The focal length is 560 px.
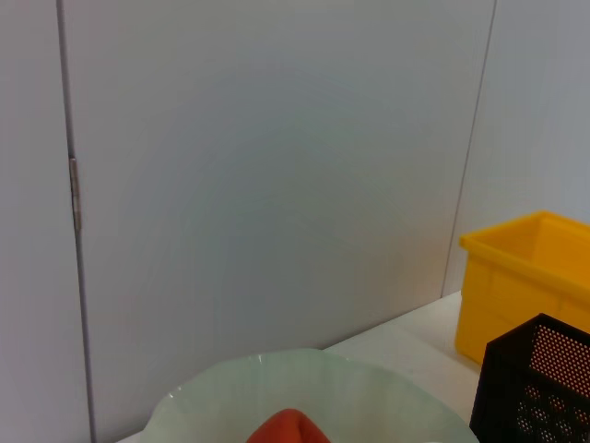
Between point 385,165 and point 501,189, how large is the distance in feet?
0.69

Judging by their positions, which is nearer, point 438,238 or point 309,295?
point 309,295

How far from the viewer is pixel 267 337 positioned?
491 millimetres

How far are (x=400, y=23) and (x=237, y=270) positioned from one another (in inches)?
9.54

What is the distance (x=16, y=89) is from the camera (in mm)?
310

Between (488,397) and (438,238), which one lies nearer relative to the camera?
(488,397)

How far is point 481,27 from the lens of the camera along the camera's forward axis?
532 millimetres

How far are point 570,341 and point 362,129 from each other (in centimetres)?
22.6

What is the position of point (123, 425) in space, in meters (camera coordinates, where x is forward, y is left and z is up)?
(0.428, 0.126, -0.153)

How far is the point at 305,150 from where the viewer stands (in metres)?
0.45

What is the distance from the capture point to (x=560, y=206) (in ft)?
2.54

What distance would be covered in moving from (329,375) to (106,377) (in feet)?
0.53

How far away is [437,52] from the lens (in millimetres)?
504

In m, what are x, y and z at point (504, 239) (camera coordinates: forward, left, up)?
(0.534, -0.203, -0.015)

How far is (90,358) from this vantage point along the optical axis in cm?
39.3

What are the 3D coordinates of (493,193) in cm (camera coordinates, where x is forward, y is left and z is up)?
(64.3, -23.2, 3.5)

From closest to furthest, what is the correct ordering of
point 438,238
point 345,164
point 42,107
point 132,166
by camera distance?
point 42,107 → point 132,166 → point 345,164 → point 438,238

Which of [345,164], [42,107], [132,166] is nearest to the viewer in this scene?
[42,107]

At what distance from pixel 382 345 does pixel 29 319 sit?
321mm

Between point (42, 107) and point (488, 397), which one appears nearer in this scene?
point (42, 107)

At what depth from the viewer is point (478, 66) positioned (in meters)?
0.55

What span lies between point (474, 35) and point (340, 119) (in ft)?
0.57

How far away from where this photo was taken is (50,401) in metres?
0.38
